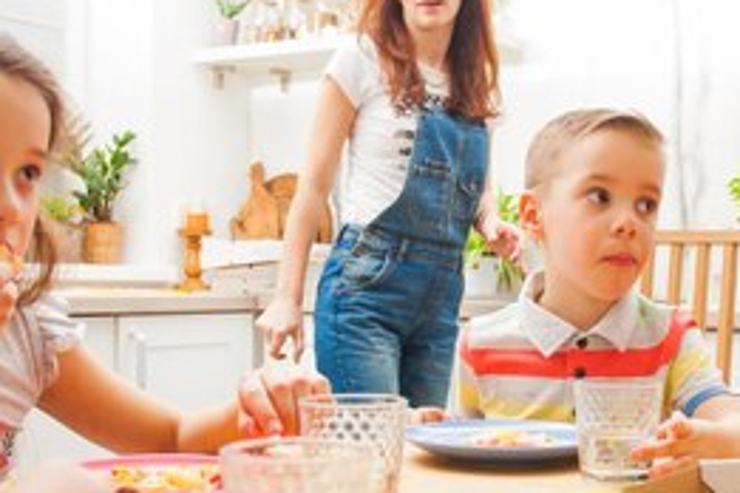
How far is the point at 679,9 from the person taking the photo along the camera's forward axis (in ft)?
11.7

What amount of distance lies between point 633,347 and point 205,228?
8.38 feet

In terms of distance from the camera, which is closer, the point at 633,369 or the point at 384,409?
the point at 384,409

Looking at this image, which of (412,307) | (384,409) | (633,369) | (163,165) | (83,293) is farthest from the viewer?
(163,165)

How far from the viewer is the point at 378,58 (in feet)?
9.00

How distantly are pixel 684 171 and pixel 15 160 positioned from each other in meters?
2.60

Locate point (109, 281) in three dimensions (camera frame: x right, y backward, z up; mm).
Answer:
(-905, -4162, -134)

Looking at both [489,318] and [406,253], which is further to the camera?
[406,253]

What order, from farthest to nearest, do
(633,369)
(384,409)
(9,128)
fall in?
(633,369), (9,128), (384,409)

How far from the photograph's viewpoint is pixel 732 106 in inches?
135

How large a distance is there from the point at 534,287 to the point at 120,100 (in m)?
2.84

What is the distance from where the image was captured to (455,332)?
8.97 ft

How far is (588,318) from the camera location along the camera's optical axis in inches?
74.6

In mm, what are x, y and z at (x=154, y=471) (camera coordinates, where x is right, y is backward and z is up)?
(-222, -1209, -239)

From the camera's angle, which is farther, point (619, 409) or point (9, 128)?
point (9, 128)

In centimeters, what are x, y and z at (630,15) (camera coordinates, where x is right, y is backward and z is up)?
(87, -366, 77)

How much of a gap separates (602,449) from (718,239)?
1047mm

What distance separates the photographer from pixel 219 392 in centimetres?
367

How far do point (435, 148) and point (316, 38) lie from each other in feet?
5.00

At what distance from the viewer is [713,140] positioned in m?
3.47

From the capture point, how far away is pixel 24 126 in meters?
1.35

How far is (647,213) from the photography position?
6.09 ft

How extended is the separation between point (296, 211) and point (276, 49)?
162 centimetres
